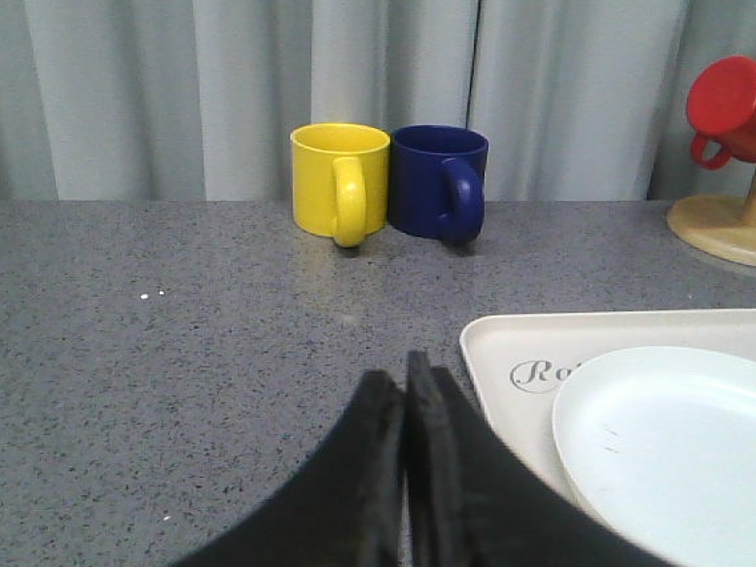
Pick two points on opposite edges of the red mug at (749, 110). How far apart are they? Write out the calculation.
Real size ≈ 8.5 cm
Edge pixels: (743, 56), (755, 161)
Size in pixels = √((755 − 743)² + (161 − 56)²) = 106 px
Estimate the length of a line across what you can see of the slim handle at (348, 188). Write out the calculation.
Real size ≈ 7.4 cm
Edge pixels: (348, 157), (348, 246)
Size in pixels = 246 − 157 = 89 px
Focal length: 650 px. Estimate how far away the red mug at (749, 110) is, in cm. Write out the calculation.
Depth = focal length × real size ÷ size in pixels = 650 × 8.5 ÷ 106 = 52.1 cm
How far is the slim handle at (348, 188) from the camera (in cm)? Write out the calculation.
Depth = focal length × real size ÷ size in pixels = 650 × 7.4 ÷ 89 = 54.0 cm
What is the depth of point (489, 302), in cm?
49.3
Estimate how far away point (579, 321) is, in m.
0.462
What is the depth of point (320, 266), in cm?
53.3
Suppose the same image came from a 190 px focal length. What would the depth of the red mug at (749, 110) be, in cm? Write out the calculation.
Depth = focal length × real size ÷ size in pixels = 190 × 8.5 ÷ 106 = 15.2 cm
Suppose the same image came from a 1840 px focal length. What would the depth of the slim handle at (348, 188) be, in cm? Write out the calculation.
Depth = focal length × real size ÷ size in pixels = 1840 × 7.4 ÷ 89 = 153.0 cm
